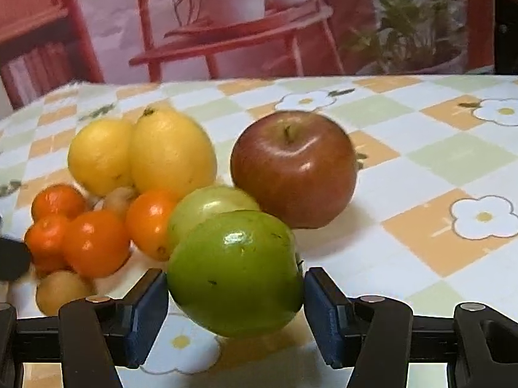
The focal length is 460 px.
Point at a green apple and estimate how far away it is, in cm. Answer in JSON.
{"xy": [236, 273], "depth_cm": 13.0}
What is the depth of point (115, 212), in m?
0.250
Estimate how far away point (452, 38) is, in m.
1.056
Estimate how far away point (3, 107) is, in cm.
113.3
